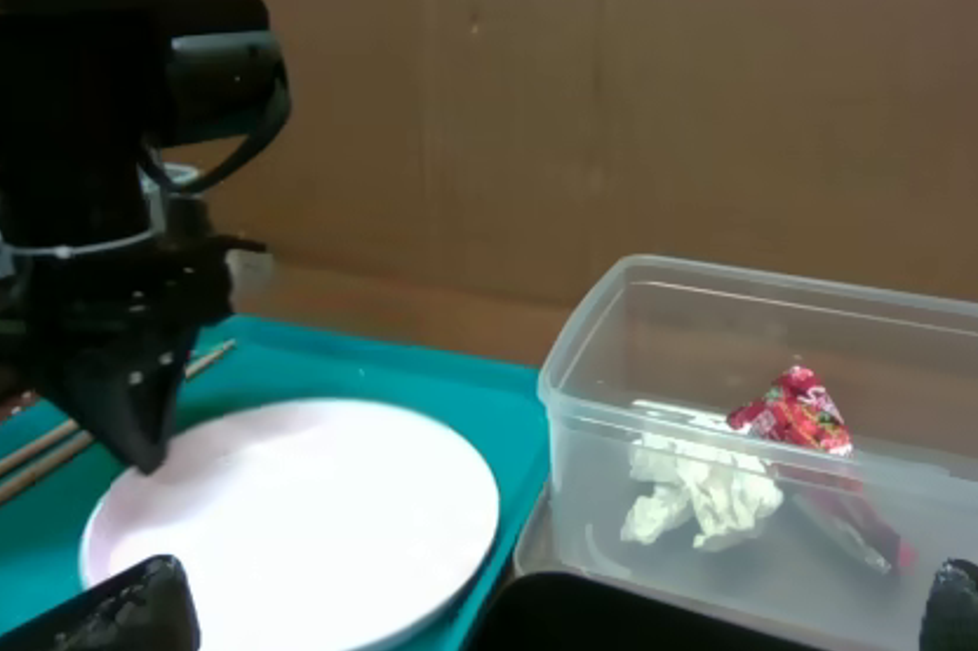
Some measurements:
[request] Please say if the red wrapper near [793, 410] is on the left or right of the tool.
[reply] For the red wrapper near [793, 410], it's right.
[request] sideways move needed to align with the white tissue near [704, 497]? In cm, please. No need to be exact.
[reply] That's 6 cm to the right.
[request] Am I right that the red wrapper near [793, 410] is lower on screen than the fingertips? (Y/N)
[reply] N.
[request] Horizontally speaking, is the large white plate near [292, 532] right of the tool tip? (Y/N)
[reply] N
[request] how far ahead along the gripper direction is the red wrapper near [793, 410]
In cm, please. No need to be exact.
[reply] 29 cm forward.
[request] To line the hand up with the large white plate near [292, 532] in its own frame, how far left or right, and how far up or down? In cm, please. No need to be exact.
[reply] Move 13 cm to the left and 18 cm down.
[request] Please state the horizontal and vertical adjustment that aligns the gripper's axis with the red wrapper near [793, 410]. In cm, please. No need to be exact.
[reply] The alignment correction needed for the red wrapper near [793, 410] in gripper coordinates is 13 cm to the right and 15 cm down.
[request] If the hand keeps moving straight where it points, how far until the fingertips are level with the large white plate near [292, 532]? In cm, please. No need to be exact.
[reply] I'd say 22 cm.
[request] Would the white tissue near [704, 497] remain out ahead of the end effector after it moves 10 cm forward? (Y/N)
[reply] Y
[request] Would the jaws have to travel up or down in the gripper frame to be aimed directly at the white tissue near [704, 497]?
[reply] In the end effector's frame, pointing straight at the white tissue near [704, 497] requires the gripper to move down.
